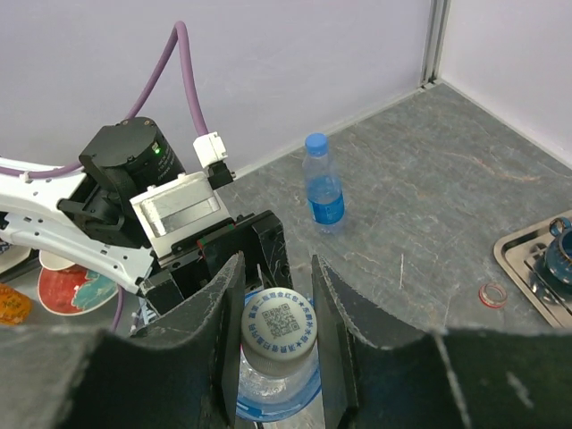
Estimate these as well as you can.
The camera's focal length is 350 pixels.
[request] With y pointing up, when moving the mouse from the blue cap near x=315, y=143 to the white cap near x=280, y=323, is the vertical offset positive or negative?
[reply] Negative.
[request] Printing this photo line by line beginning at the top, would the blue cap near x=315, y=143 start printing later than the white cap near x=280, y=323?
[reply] No.
